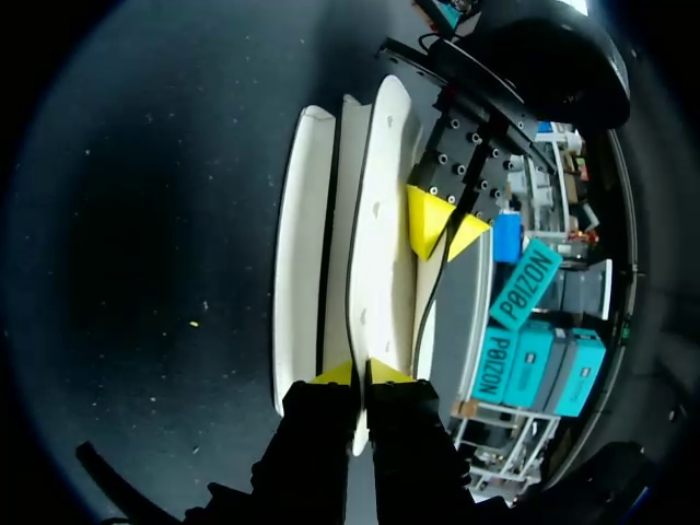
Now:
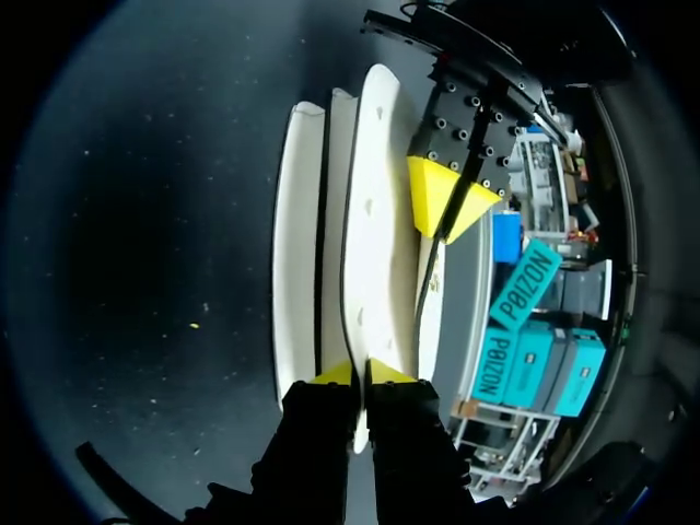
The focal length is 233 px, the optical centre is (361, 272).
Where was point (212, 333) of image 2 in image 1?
[211, 331]
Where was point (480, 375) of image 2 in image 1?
[480, 375]
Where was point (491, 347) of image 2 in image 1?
[491, 347]
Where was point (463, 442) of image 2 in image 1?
[463, 442]
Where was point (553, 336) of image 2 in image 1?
[554, 335]
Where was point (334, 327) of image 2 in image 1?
[337, 327]
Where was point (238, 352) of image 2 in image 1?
[238, 351]
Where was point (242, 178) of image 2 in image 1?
[241, 177]
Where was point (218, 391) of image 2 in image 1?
[217, 389]
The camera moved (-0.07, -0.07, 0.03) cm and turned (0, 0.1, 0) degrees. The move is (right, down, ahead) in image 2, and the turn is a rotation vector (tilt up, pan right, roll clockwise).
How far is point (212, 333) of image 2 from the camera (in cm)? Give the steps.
In image 1: (211, 331)
Lens distortion: too large to triangulate
Estimated depth ≈ 8.9 cm
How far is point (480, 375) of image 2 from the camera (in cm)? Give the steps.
In image 1: (480, 375)
Lens distortion: too large to triangulate
Estimated depth ≈ 85.5 cm
